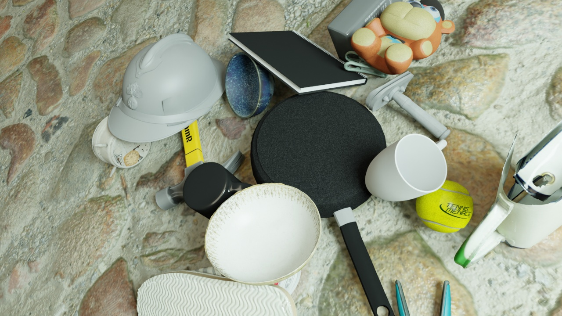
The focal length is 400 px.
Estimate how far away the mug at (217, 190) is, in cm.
62.5
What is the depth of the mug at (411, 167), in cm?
51.0
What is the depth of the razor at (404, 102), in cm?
58.6
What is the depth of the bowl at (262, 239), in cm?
51.1
